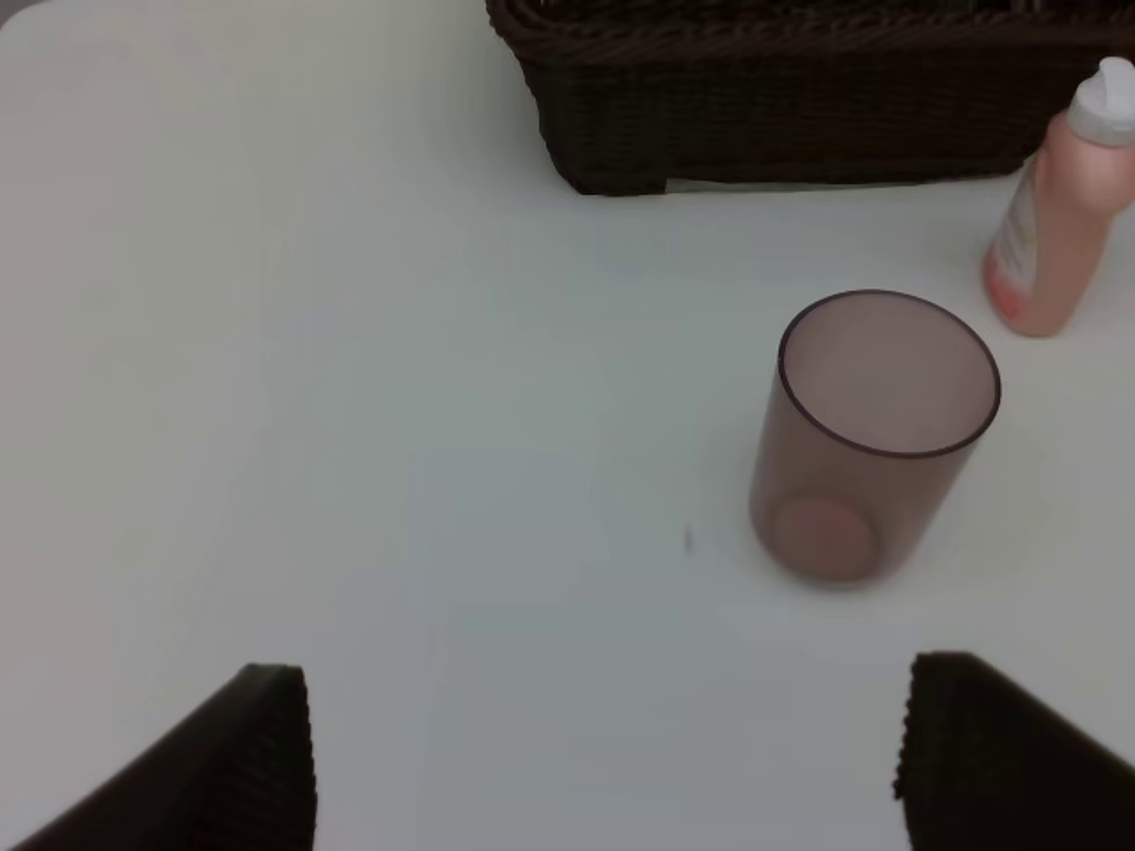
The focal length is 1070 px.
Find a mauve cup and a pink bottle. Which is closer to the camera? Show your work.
Mauve cup: at (884, 399), depth: about 37.7 cm
Pink bottle: at (1077, 185), depth: about 42.0 cm
Comparison: 37.7 < 42.0
Closer to the camera: mauve cup
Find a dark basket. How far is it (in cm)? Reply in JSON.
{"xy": [657, 93], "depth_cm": 46.9}
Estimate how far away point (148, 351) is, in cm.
46.7
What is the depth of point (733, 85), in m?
0.469
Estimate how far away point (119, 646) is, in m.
0.387
